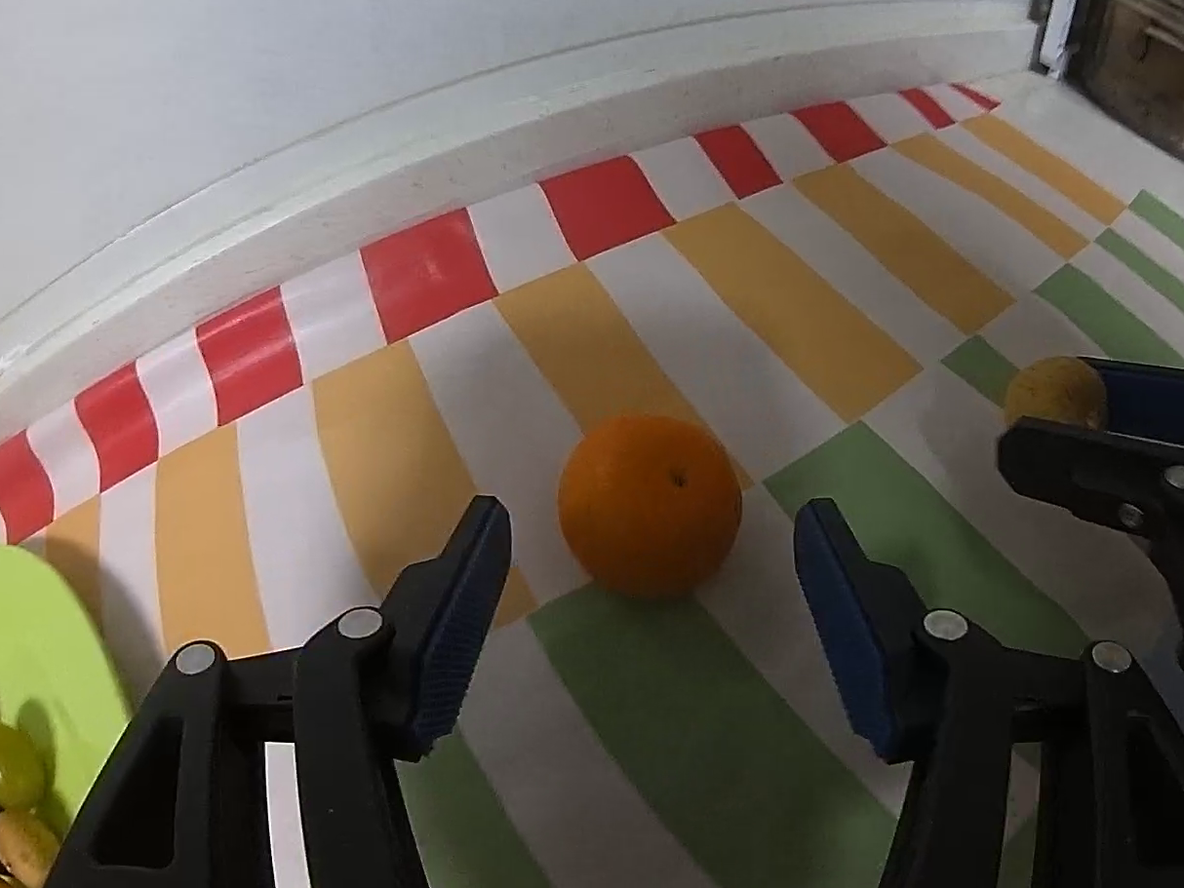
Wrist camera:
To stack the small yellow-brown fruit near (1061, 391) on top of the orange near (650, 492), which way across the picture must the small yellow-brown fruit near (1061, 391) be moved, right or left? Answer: Left.
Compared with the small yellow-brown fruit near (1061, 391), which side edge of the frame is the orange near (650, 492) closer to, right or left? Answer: Left.
